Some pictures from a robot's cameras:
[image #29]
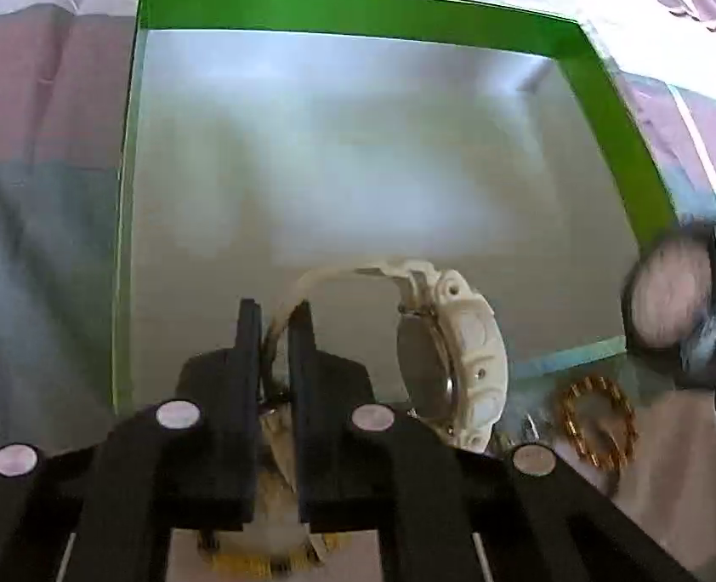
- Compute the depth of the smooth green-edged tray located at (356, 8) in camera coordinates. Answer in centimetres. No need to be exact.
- Around 26 cm.
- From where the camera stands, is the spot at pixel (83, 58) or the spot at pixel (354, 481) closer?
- I'd say the spot at pixel (354, 481).
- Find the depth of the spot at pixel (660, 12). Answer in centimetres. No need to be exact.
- Maybe 48 cm.
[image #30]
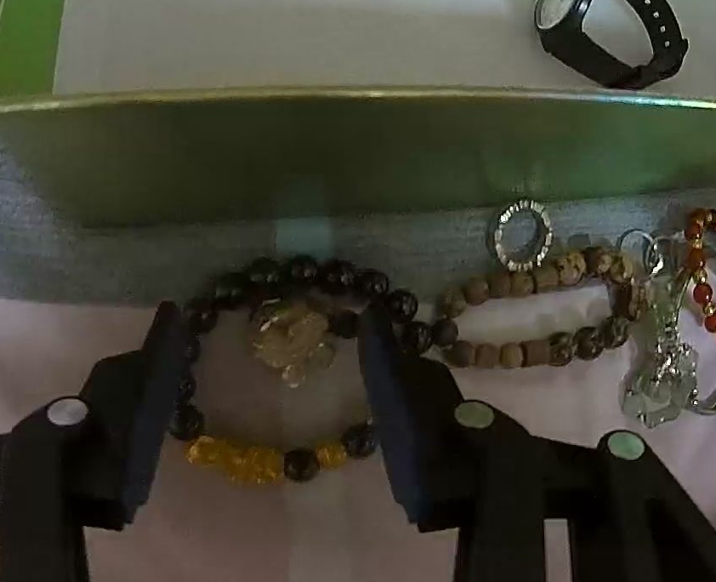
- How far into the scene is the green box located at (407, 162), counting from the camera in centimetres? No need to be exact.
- It's 11 cm away.
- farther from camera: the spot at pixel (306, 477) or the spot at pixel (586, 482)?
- The spot at pixel (306, 477) is further.
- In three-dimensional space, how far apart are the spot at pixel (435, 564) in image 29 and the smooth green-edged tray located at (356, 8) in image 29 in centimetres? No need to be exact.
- Around 27 cm, point to point.
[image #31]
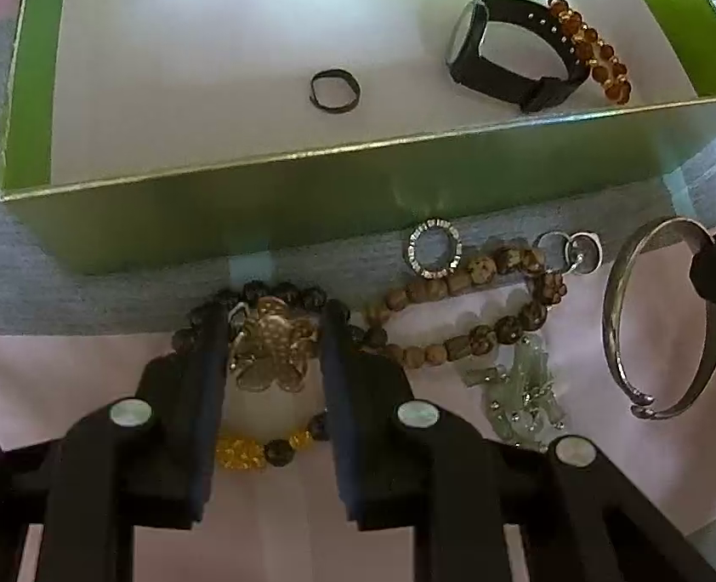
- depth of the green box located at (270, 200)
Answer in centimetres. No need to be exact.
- The camera is 14 cm from the green box located at (270, 200).
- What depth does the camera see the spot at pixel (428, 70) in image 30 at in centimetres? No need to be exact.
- Somewhere near 16 cm.
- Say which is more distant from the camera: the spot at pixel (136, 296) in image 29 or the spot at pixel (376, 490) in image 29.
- That would be the spot at pixel (136, 296) in image 29.
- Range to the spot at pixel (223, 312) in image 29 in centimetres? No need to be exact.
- Approximately 24 cm.
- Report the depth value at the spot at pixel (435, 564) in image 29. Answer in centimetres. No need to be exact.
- Approximately 6 cm.
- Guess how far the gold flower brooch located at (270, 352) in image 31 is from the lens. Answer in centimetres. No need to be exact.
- The camera is 15 cm from the gold flower brooch located at (270, 352) in image 31.
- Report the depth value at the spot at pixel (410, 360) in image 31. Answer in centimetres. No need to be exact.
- Its depth is about 19 cm.
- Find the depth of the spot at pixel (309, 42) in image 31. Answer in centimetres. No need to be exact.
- Close to 21 cm.
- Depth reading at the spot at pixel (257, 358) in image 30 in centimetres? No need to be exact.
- It's about 14 cm away.
